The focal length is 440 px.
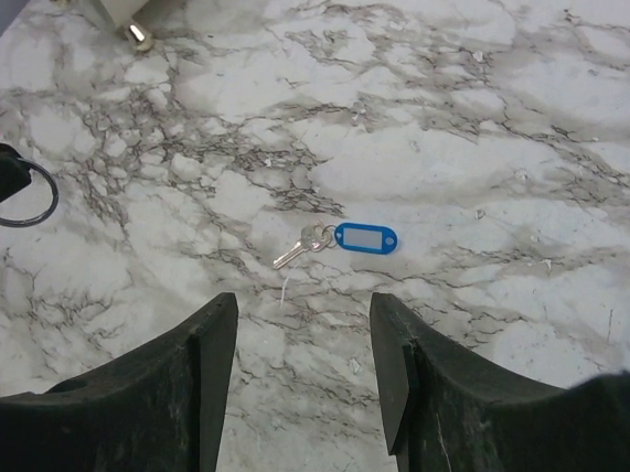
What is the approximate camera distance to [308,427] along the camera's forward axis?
295 millimetres

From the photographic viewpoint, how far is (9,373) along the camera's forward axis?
14.80 inches

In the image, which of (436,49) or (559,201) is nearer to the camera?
(559,201)

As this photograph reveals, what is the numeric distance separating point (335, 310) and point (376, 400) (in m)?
0.070

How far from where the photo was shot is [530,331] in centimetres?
28.3

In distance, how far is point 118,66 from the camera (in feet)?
1.621

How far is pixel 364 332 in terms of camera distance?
0.311 meters

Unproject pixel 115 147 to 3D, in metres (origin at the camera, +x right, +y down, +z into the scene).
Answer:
(-0.204, -0.090, 0.447)

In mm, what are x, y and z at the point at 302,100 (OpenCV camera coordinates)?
(-11, -125, 407)

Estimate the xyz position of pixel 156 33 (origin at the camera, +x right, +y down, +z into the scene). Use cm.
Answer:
(-18.1, -23.0, 50.0)

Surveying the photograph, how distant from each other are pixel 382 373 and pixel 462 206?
0.766 ft

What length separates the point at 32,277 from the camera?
41.0 cm

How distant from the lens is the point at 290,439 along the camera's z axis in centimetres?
29.5

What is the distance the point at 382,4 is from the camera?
0.428 meters

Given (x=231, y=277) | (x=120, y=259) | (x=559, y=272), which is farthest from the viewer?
(x=120, y=259)

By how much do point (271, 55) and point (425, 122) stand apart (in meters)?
0.177

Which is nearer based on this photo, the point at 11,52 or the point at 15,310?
the point at 15,310

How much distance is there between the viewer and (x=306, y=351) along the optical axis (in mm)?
316

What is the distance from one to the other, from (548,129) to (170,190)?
327mm

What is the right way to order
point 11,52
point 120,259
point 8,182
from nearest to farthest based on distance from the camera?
1. point 8,182
2. point 120,259
3. point 11,52

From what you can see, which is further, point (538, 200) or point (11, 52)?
point (11, 52)

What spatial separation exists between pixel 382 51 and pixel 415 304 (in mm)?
242

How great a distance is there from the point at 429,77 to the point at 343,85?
0.252 feet
